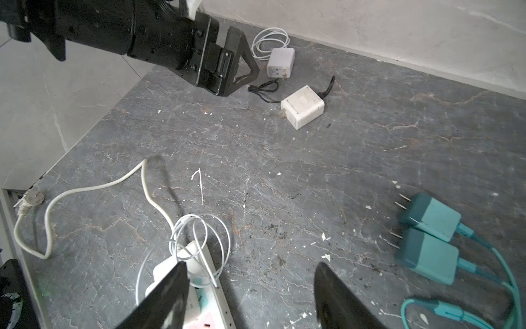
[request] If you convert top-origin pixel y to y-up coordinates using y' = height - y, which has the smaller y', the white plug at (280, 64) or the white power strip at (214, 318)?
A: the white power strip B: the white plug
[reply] A
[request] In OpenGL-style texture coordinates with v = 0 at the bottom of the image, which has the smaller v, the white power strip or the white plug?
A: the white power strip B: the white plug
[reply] A
